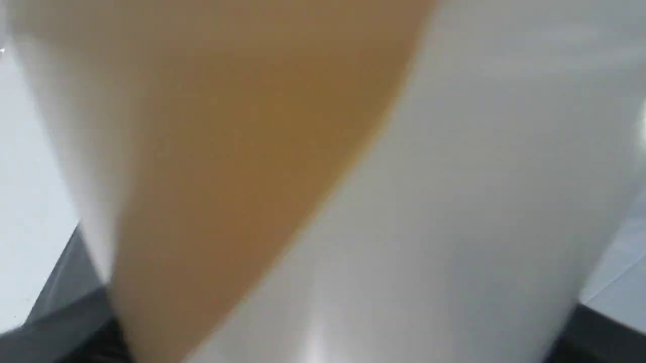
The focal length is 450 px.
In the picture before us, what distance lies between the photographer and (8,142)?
0.331 meters

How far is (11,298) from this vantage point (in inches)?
20.11

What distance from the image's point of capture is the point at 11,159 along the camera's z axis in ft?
1.137

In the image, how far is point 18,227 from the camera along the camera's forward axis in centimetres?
42.2

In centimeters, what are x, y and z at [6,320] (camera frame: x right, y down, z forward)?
(-38.0, 18.0, 54.0)

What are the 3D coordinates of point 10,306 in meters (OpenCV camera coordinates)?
(-0.364, 0.158, 0.525)

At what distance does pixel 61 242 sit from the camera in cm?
51.4

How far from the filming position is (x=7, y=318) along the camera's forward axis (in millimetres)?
539

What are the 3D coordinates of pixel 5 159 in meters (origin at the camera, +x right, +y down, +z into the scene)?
(-0.239, -0.009, 0.341)

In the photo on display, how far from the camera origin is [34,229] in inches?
17.57

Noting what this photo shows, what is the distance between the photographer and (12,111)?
31.1 centimetres

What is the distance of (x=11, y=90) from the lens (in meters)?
0.297
